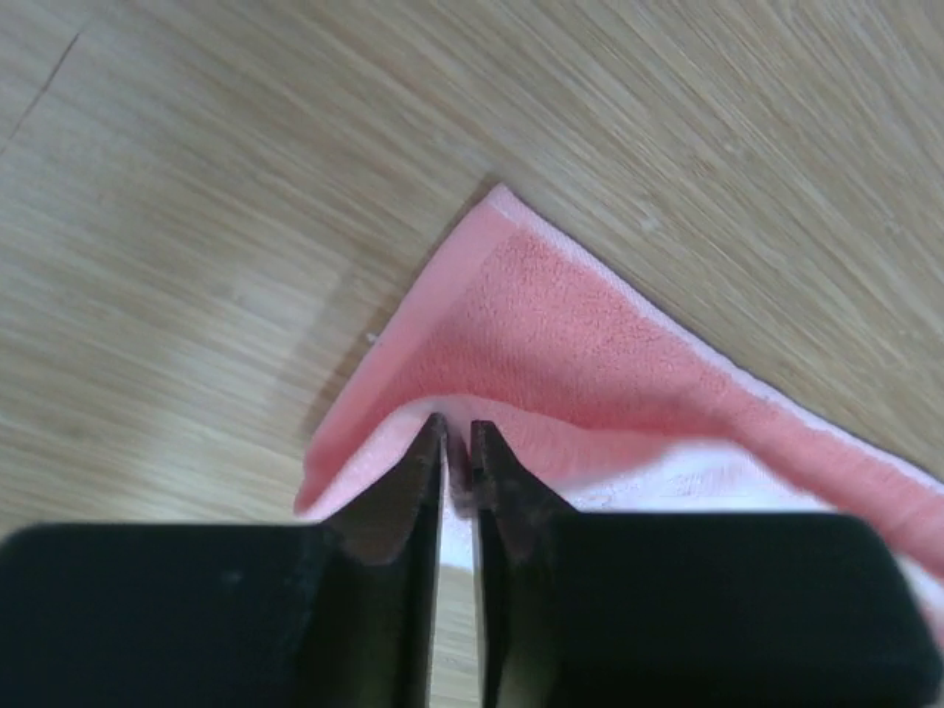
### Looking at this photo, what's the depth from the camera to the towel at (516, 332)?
The camera is 19.7 centimetres from the towel.

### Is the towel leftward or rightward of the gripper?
Right for the towel.

